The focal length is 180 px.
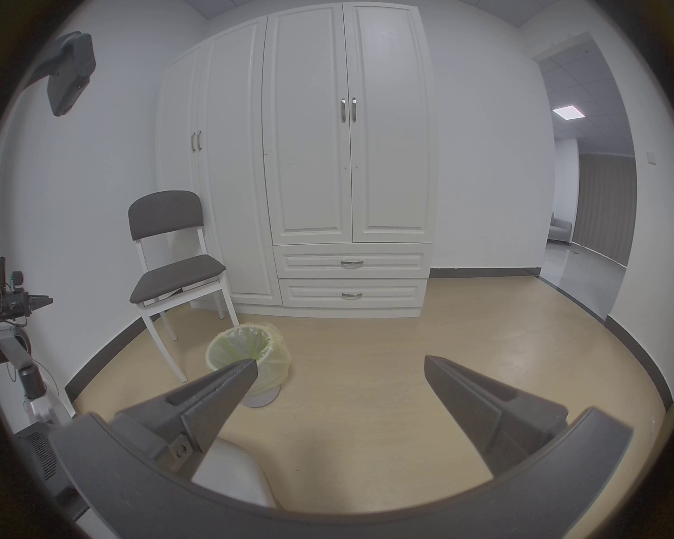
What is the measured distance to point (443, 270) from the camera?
4.727 ft

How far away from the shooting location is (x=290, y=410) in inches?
21.03

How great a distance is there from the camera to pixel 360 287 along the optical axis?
942 mm

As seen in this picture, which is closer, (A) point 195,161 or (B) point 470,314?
(A) point 195,161

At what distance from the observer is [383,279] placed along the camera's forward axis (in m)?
0.912

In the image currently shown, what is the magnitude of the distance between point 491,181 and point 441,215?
551 mm

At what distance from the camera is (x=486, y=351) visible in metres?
0.686

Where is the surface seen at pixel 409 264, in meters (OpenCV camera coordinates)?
(0.360, -0.025, 0.866)

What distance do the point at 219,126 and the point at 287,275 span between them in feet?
2.843

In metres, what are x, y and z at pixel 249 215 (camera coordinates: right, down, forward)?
(-0.438, -0.271, 0.840)

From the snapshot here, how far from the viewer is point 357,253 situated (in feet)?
2.853

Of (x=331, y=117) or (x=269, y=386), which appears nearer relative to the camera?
(x=269, y=386)

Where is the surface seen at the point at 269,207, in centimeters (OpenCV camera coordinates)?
(-32.0, -29.5, 82.0)

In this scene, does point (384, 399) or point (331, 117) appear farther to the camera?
point (331, 117)

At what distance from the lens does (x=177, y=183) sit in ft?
2.570

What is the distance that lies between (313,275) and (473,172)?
1.429 m

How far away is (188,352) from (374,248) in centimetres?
110.5

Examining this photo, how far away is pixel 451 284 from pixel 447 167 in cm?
93.2

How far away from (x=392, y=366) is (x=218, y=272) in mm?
805

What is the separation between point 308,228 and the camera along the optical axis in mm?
847

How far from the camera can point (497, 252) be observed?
132.7 cm

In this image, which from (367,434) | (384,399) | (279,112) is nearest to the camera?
(367,434)

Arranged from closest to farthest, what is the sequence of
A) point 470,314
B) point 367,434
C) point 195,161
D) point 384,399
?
point 367,434, point 384,399, point 195,161, point 470,314
